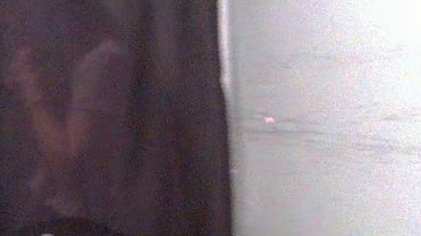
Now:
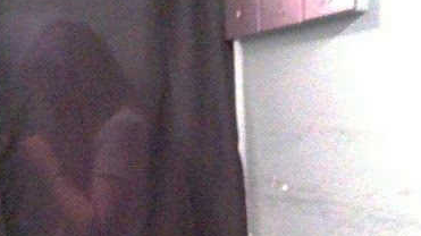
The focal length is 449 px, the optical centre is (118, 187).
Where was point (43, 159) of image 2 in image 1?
[21, 92]
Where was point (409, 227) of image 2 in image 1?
[392, 151]
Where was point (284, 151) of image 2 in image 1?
[269, 81]
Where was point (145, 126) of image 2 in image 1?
[126, 58]
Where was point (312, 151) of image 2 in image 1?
[297, 79]
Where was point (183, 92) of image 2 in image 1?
[165, 21]
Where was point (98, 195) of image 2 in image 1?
[78, 131]
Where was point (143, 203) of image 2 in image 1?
[125, 139]
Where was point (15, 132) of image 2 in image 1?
out of view
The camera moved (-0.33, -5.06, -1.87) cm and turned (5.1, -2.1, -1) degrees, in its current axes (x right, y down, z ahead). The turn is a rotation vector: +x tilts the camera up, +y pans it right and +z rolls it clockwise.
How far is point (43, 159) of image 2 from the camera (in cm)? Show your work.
In image 1: (21, 92)
Lens distortion: small
With the camera's turn undone = (21, 92) rotated by (-5.1, 2.1, 1) degrees = (41, 132)
Disparity in y = 132 - 159 = -27 px
Pixels from centre = 132 - 187 = -55 px
Depth = (focal length * move down - pixels from centre * move ahead) / disparity = (449 * (-5.06) - (-55) * (-1.87)) / (-27) = (-2271.94 - 102.85) / (-27) = -2374.79 / (-27) = 88.0 cm
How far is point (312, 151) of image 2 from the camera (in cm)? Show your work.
In image 1: (297, 79)
Lens distortion: small
With the camera's turn undone = (297, 79) rotated by (-5.1, 2.1, 1) degrees = (315, 122)
Disparity in y = 122 - 151 = -29 px
Pixels from centre = 122 - 187 = -65 px
Depth = (focal length * move down - pixels from centre * move ahead) / disparity = (449 * (-5.06) - (-65) * (-1.87)) / (-29) = (-2271.94 - 121.55) / (-29) = -2393.49 / (-29) = 82.5 cm
